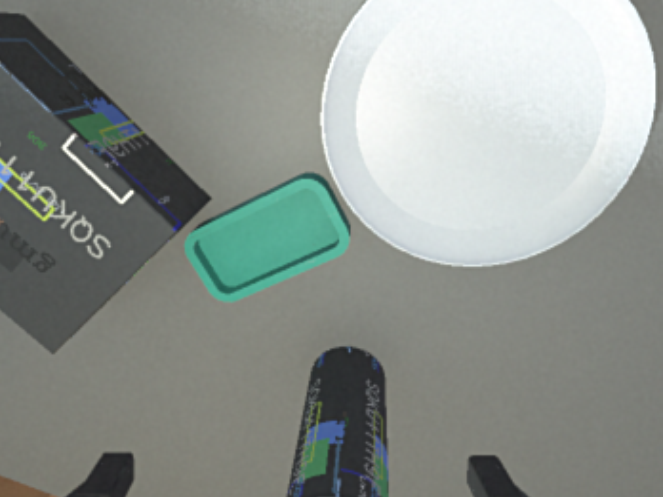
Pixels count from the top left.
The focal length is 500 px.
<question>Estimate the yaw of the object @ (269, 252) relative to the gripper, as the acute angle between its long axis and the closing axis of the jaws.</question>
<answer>Approx. 29°</answer>
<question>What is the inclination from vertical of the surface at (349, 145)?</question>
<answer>Approx. 66°</answer>
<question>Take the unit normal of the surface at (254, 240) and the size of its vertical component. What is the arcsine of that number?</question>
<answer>Approx. 90°</answer>
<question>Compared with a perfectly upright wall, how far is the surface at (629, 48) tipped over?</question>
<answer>Approx. 58°</answer>
